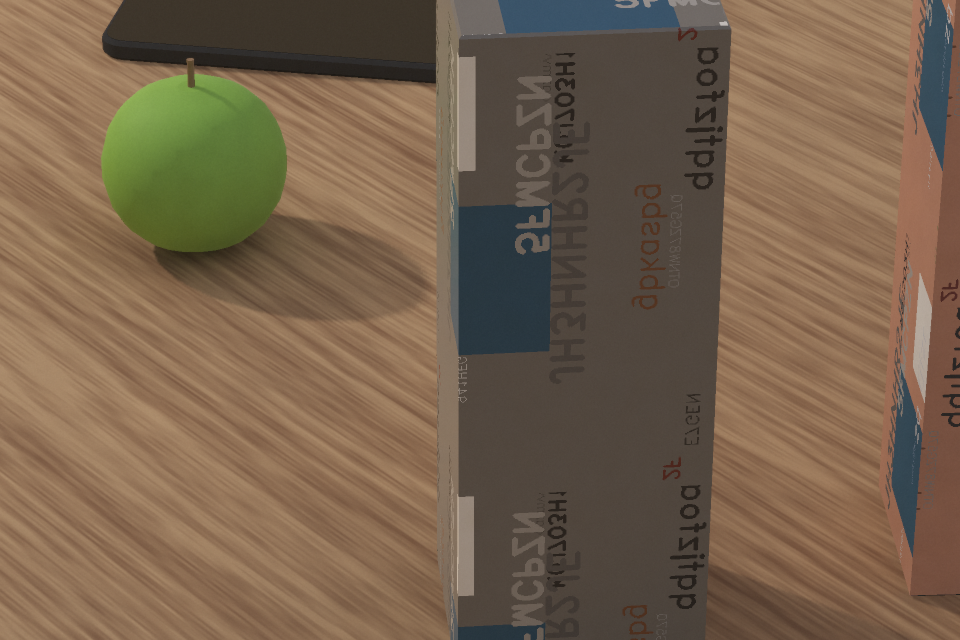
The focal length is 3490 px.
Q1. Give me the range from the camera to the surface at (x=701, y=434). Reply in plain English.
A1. Looking through the camera, the surface at (x=701, y=434) is about 95.9 centimeters away.

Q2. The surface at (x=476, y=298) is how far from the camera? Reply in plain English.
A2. The surface at (x=476, y=298) appears at a camera distance of 93.1 centimeters.

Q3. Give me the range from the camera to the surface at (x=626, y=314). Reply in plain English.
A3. The camera sees the surface at (x=626, y=314) at a depth of 93.8 centimeters.

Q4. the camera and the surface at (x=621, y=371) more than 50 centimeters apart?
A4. yes

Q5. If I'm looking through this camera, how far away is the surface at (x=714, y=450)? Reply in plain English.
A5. In this image, the depth of the surface at (x=714, y=450) is roughly 110.8 centimeters.

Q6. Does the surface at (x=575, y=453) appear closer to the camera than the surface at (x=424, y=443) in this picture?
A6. yes

